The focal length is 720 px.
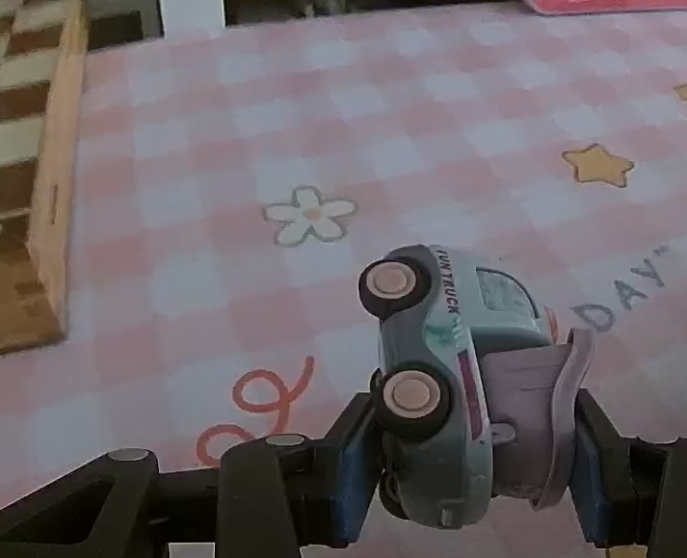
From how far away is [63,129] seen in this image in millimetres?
316

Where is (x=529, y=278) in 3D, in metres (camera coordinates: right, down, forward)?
(0.074, 0.000, 0.280)

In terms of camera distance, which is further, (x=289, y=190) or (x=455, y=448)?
(x=289, y=190)

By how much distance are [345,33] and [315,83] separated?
6.2cm

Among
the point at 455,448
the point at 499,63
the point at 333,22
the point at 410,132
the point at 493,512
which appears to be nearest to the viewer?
the point at 455,448

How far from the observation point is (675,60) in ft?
1.352

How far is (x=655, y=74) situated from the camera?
0.398 m

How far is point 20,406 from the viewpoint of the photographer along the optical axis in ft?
0.787

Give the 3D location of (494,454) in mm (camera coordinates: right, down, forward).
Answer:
(27, 32, 126)

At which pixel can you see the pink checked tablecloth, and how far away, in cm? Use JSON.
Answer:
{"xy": [399, 109], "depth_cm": 36.5}

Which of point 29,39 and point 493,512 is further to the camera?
point 29,39

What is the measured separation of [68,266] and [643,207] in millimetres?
255

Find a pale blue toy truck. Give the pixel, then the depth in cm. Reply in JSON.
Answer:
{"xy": [452, 379], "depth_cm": 12.9}

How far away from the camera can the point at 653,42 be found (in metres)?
0.428

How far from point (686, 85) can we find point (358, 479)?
378mm

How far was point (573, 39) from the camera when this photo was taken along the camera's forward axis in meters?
0.425

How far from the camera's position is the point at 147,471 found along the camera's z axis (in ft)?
0.314

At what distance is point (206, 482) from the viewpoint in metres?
0.099

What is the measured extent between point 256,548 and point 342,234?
0.748 ft
